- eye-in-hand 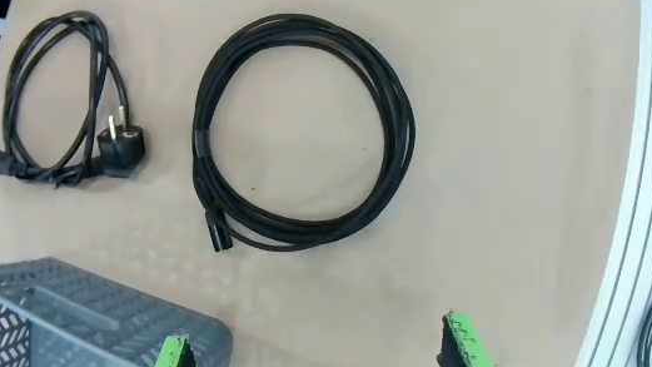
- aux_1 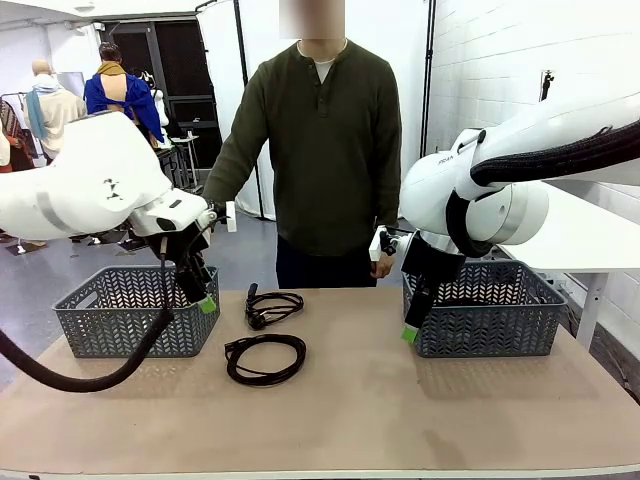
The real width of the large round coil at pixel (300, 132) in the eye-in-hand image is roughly 16.2 centimeters.
